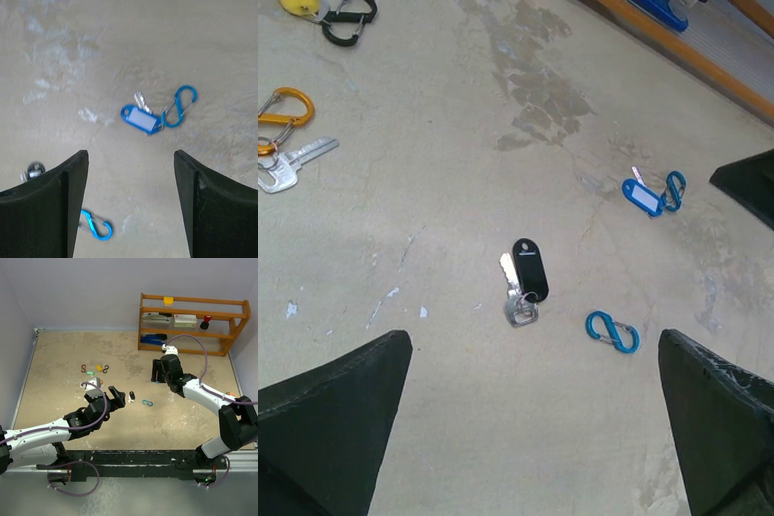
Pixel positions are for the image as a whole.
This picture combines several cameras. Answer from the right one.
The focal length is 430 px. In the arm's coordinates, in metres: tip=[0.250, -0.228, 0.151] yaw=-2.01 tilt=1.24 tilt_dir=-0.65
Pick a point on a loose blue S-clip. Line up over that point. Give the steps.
Loose blue S-clip: pixel (612, 331)
Spot straight below the gripper: (420, 377)
Error right in the picture ≈ 0.146 m
Error up in the picture ≈ 0.043 m
Picture right, in the arm's axes = (cos(yaw), sin(yaw)) = (cos(-2.01), sin(-2.01)) = (-0.425, -0.905)
Picture up, in the arm's axes = (-sin(yaw), cos(yaw)) = (0.905, -0.425)
Move = error right * picture right + error up * picture up = 0.146 * (-0.425, -0.905) + 0.043 * (0.905, -0.425) = (-0.023, -0.150) m
New position = tip + move = (0.250, -0.228) + (-0.023, -0.150) = (0.227, -0.378) m
Distance to move = sqrt((-0.023)^2 + (-0.150)^2) = 0.152 m
Already lined up (within 0.02 m)? 0.152 >= 0.02, so no
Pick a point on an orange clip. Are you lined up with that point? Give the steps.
Orange clip: pixel (265, 121)
Spot straight below the gripper: (420, 377)
Error right in the picture ≈ -0.107 m
Error up in the picture ≈ 0.135 m
Picture right, in the arm's axes = (cos(yaw), sin(yaw)) = (cos(-2.01), sin(-2.01)) = (-0.425, -0.905)
Picture up, in the arm's axes = (-sin(yaw), cos(yaw)) = (0.905, -0.425)
Move = error right * picture right + error up * picture up = -0.107 * (-0.425, -0.905) + 0.135 * (0.905, -0.425) = (0.168, 0.039) m
New position = tip + move = (0.250, -0.228) + (0.168, 0.039) = (0.418, -0.189) m
Distance to move = sqrt(0.168^2 + 0.039^2) = 0.172 m
Lined up (within 0.02 m)? 0.172 >= 0.02, so no
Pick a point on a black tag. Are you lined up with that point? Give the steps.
Black tag: pixel (528, 270)
Spot straight below the gripper: (420, 377)
Error right in the picture ≈ 0.068 m
Error up in the picture ≈ 0.078 m
Picture right, in the arm's axes = (cos(yaw), sin(yaw)) = (cos(-2.01), sin(-2.01)) = (-0.425, -0.905)
Picture up, in the arm's axes = (-sin(yaw), cos(yaw)) = (0.905, -0.425)
Move = error right * picture right + error up * picture up = 0.068 * (-0.425, -0.905) + 0.078 * (0.905, -0.425) = (0.042, -0.095) m
New position = tip + move = (0.250, -0.228) + (0.042, -0.095) = (0.292, -0.323) m
Distance to move = sqrt(0.042^2 + (-0.095)^2) = 0.104 m
Lined up (within 0.02 m)? 0.104 >= 0.02, so no
